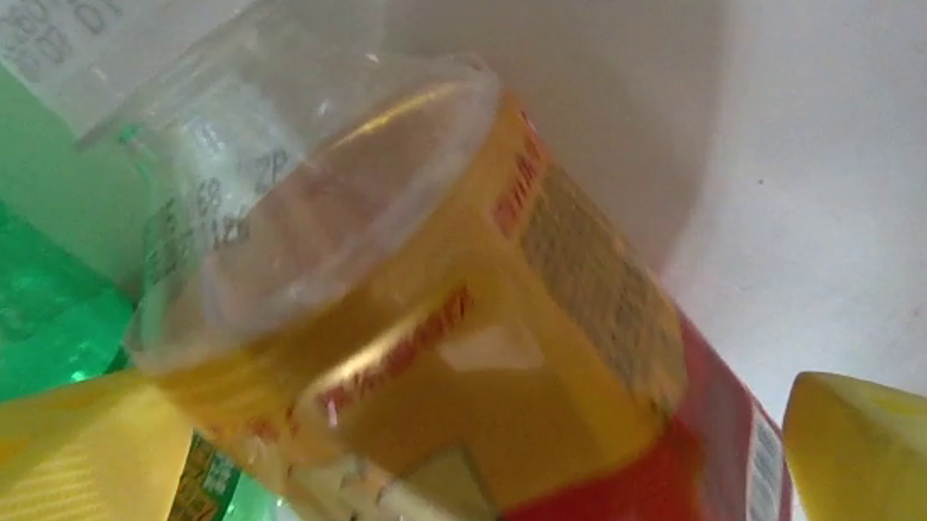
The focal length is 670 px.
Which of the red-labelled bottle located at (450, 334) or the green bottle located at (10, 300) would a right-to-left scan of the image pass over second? the green bottle
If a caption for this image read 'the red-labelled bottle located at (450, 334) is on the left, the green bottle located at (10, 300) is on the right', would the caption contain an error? yes
